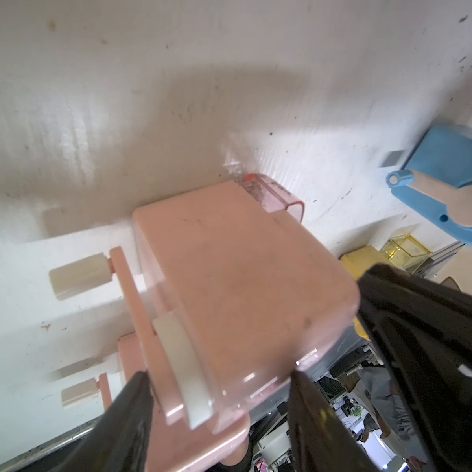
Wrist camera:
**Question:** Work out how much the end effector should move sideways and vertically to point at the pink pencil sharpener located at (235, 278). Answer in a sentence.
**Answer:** Getting the TCP in line with the pink pencil sharpener located at (235, 278) takes 0.2 inches right and 1.3 inches up.

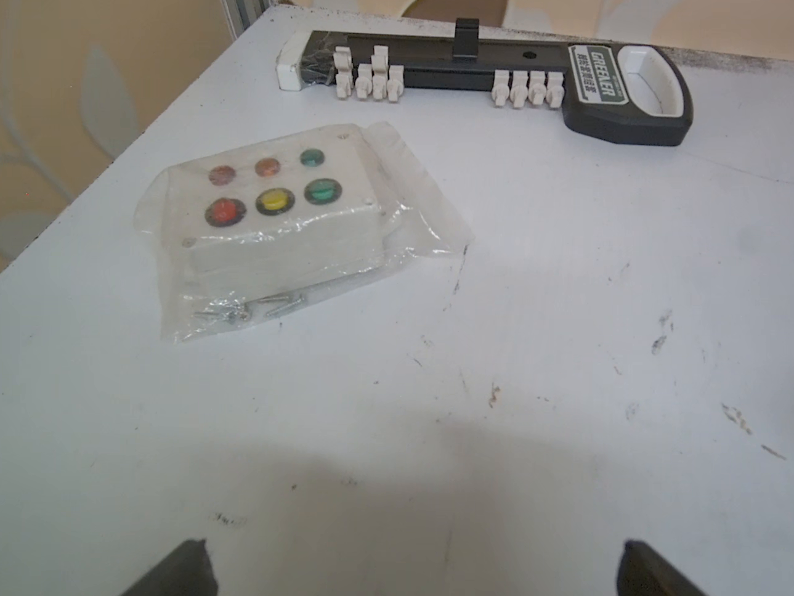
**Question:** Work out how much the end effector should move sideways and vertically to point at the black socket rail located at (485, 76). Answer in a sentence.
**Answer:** Getting the TCP in line with the black socket rail located at (485, 76) takes 2.0 inches right and 4.1 inches up.

